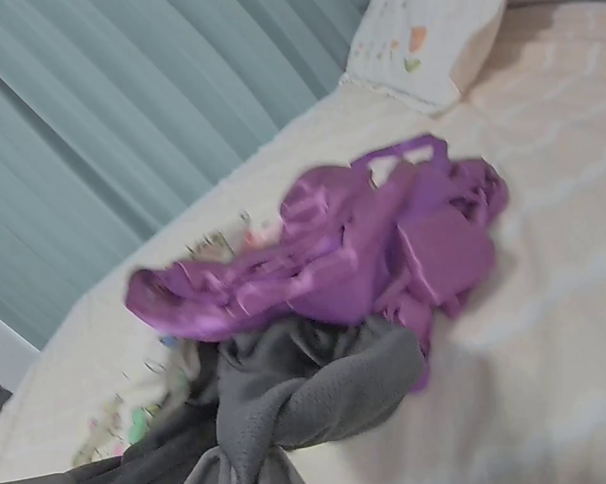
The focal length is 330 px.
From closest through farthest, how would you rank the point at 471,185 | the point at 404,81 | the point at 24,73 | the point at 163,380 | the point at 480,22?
the point at 163,380
the point at 471,185
the point at 480,22
the point at 404,81
the point at 24,73

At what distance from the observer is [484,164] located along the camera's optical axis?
30.1 cm

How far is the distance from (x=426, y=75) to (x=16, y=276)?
2.600 m

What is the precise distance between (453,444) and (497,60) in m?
0.558

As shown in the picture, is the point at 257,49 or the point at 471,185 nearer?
the point at 471,185

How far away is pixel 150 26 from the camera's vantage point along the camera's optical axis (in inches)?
46.11

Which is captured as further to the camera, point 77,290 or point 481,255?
point 77,290

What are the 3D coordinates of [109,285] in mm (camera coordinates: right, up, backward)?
(-779, -167, -1187)

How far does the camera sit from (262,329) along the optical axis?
22.1 cm

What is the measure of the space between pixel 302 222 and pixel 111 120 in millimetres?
1490

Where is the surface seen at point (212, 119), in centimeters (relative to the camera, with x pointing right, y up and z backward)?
(-38.5, 55.1, -140.3)

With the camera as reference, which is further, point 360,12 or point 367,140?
point 360,12

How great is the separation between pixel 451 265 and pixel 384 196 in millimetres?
71

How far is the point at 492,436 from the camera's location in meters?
0.154

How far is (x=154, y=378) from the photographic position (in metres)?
0.241

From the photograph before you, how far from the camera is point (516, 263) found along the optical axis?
8.91 inches

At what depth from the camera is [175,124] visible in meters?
1.397

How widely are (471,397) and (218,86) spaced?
57.25 inches

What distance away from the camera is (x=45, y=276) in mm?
1805

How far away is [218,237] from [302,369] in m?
0.181

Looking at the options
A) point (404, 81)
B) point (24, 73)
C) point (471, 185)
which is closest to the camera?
point (471, 185)

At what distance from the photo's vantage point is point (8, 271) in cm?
176.4

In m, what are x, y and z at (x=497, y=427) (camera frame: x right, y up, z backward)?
(0.110, -0.096, -0.156)
